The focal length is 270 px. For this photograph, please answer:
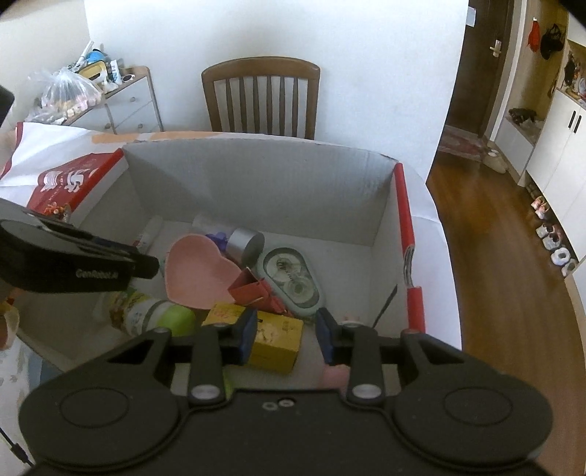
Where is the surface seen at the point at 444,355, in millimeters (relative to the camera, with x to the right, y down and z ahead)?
(50, 33, 71)

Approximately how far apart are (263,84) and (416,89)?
0.595m

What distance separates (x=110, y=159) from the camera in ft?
0.736

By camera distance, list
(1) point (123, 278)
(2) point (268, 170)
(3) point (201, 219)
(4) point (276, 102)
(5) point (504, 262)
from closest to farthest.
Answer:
(1) point (123, 278)
(2) point (268, 170)
(3) point (201, 219)
(4) point (276, 102)
(5) point (504, 262)

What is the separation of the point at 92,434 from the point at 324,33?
3.544 ft

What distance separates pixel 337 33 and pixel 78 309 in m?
1.046

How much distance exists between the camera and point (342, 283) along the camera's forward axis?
0.250m

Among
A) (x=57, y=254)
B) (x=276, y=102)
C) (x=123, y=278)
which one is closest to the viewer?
(x=57, y=254)

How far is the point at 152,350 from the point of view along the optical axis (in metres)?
0.073

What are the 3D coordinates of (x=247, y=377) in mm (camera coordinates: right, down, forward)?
(-31, 97, 191)

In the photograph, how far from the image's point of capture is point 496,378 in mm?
50

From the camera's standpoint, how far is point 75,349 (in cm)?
19.1

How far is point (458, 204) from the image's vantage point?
4.908 ft

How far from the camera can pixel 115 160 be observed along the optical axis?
229 millimetres

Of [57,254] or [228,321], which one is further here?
[228,321]

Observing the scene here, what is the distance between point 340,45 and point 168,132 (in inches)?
28.18

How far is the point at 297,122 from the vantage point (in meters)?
1.025

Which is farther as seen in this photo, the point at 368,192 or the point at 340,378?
the point at 368,192

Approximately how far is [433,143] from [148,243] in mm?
1136

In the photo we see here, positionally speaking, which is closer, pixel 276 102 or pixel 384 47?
pixel 384 47

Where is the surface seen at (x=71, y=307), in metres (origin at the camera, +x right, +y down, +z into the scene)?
(-0.201, 0.053, 0.190)

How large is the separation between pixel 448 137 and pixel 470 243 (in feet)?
4.170

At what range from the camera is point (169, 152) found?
23.6 centimetres
